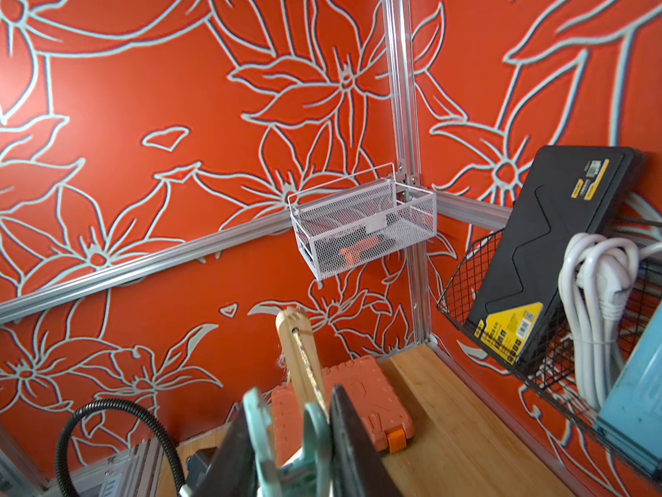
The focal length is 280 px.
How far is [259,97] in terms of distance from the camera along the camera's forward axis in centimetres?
51.6

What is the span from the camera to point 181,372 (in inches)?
25.07

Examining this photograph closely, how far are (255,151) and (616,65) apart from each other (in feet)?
1.63

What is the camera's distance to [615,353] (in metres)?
0.30

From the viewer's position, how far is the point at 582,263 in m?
0.28

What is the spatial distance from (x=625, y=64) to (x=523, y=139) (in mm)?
118

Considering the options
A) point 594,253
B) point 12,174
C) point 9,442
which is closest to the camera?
point 594,253

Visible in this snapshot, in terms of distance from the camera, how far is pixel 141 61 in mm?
430

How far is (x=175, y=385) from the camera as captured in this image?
0.64 m

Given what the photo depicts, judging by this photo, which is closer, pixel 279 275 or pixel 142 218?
pixel 142 218

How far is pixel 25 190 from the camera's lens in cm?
42.3

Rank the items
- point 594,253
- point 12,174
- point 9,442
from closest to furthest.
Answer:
point 594,253
point 12,174
point 9,442

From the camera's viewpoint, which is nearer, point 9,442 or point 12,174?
point 12,174

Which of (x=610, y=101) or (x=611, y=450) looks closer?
(x=611, y=450)

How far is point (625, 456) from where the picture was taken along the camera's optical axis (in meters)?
0.27

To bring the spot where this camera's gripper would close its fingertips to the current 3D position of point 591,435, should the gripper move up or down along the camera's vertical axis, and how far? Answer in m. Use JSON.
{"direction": "down", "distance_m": 0.110}

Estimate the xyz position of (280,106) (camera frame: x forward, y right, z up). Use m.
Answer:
(0.536, -0.103, 0.262)

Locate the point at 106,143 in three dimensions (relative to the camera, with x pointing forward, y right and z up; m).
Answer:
(0.445, -0.402, 0.176)

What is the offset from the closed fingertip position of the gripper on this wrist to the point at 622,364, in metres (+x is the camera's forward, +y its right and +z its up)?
(0.198, 0.276, -0.050)

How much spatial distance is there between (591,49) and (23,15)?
75.5cm

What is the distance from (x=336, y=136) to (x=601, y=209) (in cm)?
42.7

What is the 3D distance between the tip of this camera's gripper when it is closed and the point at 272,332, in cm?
63.0

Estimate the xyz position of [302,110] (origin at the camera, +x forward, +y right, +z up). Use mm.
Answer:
(553, -61, 260)

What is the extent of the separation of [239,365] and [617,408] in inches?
25.48

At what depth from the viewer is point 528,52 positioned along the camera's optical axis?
38.1 cm

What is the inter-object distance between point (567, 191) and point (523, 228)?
5.4 cm

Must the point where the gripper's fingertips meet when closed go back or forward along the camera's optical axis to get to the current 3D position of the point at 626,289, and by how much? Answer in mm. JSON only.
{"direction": "forward", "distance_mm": 179}
